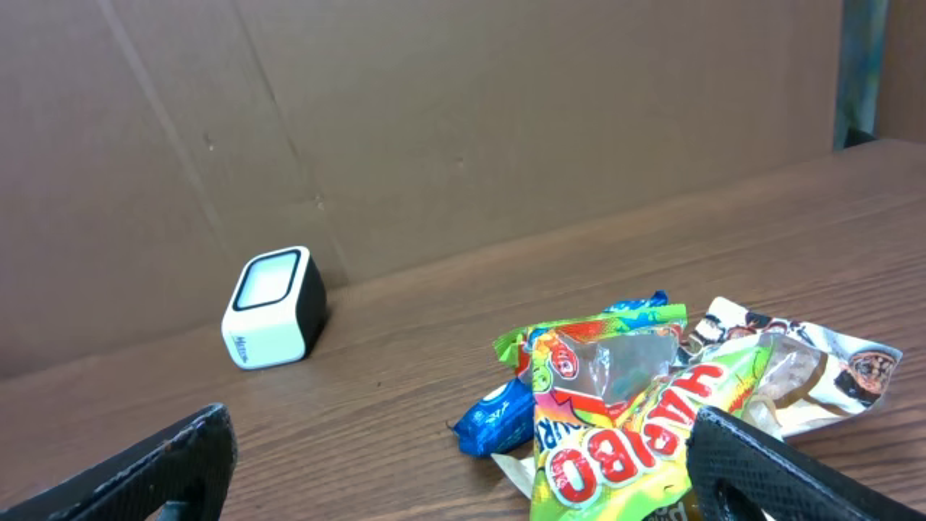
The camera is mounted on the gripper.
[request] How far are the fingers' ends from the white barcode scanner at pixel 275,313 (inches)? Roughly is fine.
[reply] 18 inches
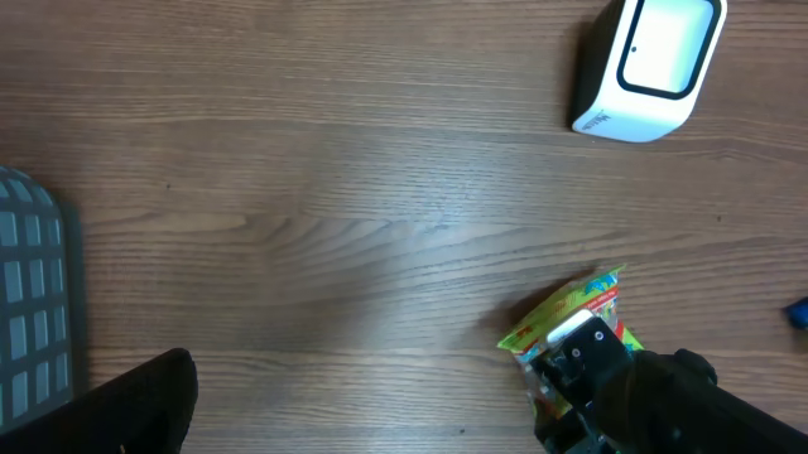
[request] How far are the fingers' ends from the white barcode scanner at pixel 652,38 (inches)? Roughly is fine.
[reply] 15 inches
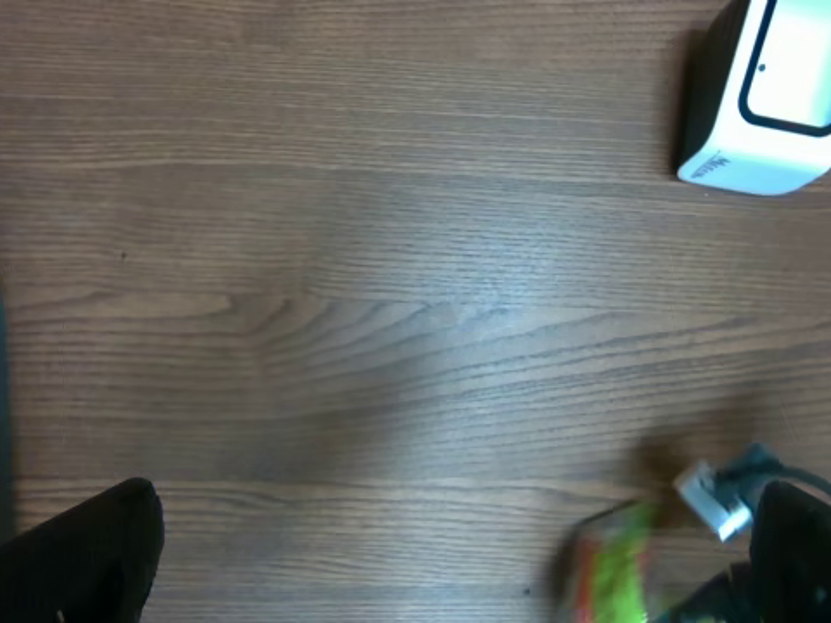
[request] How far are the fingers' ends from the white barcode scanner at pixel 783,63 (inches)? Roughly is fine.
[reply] 15 inches
